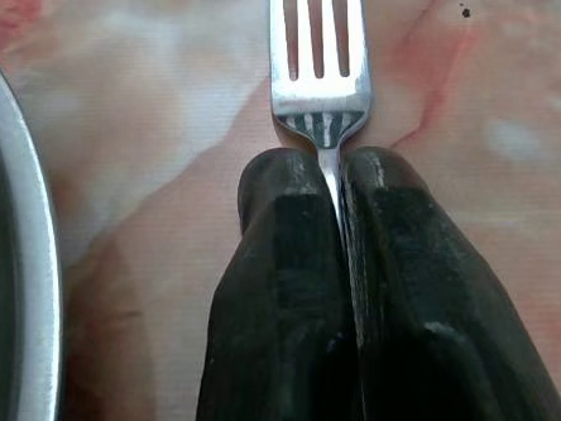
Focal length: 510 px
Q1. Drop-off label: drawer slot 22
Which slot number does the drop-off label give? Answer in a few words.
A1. Slot 22

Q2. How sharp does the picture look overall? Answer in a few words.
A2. Somewhat soft and grainy

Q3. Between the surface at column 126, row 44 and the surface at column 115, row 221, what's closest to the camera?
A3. the surface at column 115, row 221

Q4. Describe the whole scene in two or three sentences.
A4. A metal fork lies on a pinkish-beige, marble-patterned surface, with its tines pointing toward the top of the photo. Two black gripper fingers come in from the bottom, on either side of the fork's handle. The curved rim of a round metallic object shows at the left edge.

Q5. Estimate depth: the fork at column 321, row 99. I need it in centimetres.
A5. 11.1 centimetres

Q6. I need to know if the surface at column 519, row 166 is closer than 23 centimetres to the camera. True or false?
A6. true

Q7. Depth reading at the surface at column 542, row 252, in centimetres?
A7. 10.6 centimetres

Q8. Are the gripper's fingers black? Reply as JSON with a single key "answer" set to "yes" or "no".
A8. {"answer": "yes"}

